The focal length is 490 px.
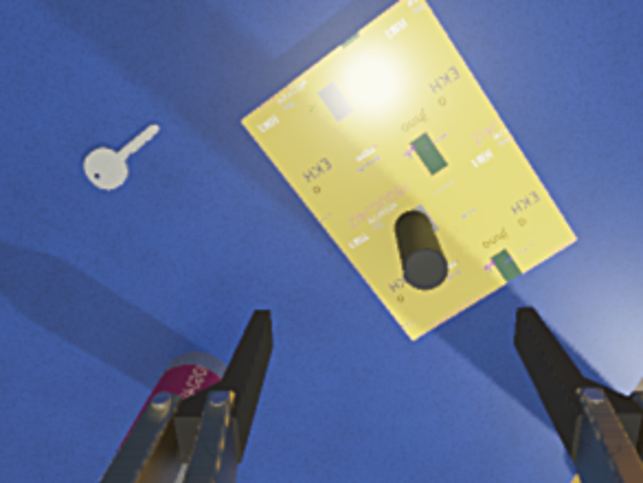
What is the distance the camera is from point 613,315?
339 millimetres

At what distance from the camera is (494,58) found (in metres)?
0.279

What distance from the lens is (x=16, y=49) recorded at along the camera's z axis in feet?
0.979

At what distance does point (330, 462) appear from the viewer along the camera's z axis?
1.329ft

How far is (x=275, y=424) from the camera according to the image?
0.395 meters

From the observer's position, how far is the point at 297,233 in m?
0.332

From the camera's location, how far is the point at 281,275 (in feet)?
1.132

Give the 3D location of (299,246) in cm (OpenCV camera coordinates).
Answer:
(-1.4, 0.2, 33.6)

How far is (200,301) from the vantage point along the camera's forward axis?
1.173 ft
